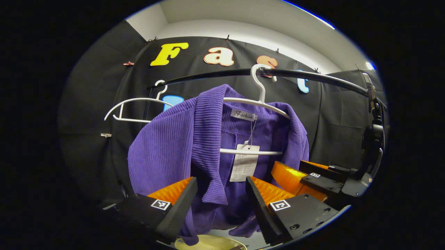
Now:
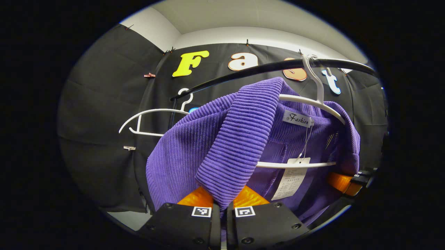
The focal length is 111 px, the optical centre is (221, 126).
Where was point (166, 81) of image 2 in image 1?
[143, 70]
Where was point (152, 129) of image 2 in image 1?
[128, 114]
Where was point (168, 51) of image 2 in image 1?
[151, 40]
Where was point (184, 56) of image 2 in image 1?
[165, 47]
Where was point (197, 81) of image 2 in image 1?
[172, 71]
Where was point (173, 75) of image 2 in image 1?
[151, 64]
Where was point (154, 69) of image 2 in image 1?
[134, 58]
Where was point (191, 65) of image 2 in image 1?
[169, 55]
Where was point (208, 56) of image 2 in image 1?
[187, 48]
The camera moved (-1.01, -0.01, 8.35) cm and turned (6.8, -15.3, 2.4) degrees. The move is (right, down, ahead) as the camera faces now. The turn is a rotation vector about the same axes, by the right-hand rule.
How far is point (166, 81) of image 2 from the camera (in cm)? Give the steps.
Same point in image 1: (143, 70)
Lens distortion: too large to triangulate
Depth ≈ 81.1 cm
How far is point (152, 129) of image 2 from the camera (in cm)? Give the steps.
Same point in image 1: (128, 114)
Lens distortion: too large to triangulate
Depth ≈ 81.1 cm
